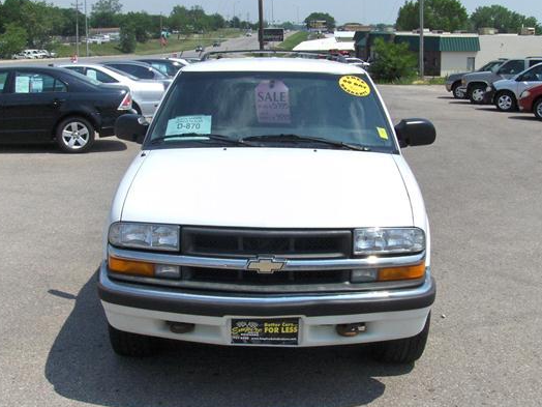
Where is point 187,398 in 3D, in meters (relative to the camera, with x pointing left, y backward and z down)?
(0.45, -3.81, 1.05)

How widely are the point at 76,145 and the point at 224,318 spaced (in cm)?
972

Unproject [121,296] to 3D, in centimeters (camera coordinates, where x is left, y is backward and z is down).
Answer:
(77, -361, 48)

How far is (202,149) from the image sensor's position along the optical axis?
448 cm

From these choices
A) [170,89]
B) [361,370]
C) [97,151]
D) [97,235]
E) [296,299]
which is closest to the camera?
[296,299]

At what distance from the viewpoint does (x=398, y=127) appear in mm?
5377

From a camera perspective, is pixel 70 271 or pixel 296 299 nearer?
pixel 296 299

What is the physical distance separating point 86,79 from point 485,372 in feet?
34.1

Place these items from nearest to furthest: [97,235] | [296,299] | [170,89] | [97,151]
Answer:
[296,299]
[170,89]
[97,235]
[97,151]

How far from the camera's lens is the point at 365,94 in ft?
16.4

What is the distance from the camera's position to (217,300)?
3486mm

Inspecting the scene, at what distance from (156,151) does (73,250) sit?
2417 mm

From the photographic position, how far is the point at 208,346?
4.45 m

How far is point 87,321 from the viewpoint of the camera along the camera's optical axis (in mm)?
4840

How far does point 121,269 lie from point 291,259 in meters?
0.90

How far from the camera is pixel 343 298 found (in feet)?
11.6

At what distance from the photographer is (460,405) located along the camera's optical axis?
376 centimetres

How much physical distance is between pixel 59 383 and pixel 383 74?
1825 inches

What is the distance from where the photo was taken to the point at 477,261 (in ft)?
20.8

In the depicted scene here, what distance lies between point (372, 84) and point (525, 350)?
210 centimetres

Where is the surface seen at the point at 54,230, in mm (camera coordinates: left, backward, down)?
(2248, -7247, 279)

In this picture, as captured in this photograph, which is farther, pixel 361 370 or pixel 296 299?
pixel 361 370
